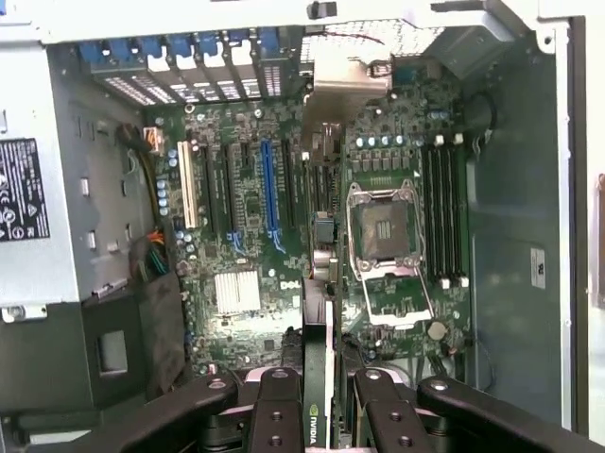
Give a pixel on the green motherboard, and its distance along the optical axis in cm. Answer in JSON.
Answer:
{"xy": [237, 292], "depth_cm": 38.7}

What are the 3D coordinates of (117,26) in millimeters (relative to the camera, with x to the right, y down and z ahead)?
(-112, -124, 224)

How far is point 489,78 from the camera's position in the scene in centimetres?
32.5

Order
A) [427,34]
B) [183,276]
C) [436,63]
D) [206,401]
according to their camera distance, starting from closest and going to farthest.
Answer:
[206,401]
[427,34]
[436,63]
[183,276]

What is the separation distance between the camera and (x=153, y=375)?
29.4 centimetres

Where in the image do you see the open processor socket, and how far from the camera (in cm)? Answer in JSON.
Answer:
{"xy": [383, 226], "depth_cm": 39.1}

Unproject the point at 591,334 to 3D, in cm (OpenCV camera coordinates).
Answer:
(19.8, 7.1, 25.2)

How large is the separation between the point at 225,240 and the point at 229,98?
14.3 centimetres

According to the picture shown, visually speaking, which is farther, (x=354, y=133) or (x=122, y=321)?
(x=354, y=133)

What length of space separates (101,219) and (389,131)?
11.05 inches

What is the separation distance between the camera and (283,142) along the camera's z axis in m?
0.375

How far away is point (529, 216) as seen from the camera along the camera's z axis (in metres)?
0.284

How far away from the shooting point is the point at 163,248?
363 mm

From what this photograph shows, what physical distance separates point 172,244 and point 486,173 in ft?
1.039

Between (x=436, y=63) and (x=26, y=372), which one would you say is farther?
(x=436, y=63)

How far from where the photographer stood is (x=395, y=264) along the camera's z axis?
390mm

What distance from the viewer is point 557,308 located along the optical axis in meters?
0.255

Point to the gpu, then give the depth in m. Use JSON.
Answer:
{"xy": [319, 358], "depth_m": 0.130}

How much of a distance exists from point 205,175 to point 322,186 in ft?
0.392

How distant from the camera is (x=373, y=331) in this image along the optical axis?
1.307 ft
